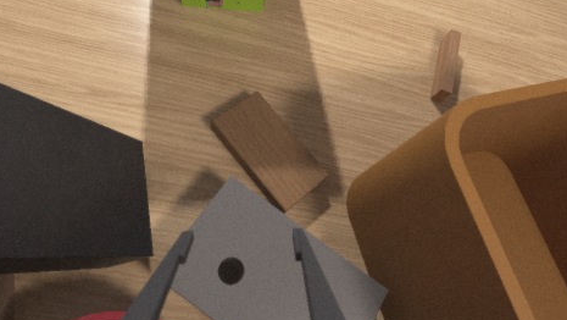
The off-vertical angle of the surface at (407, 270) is 0 degrees.
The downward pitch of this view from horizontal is 66 degrees.
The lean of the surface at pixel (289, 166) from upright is 90 degrees.
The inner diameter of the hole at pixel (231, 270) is 1.5 centimeters.
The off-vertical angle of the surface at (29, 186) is 31 degrees.
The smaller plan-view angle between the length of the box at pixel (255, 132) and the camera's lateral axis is 49 degrees.
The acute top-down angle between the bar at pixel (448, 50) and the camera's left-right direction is 72 degrees.
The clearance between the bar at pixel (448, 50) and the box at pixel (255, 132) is 12.8 centimeters.
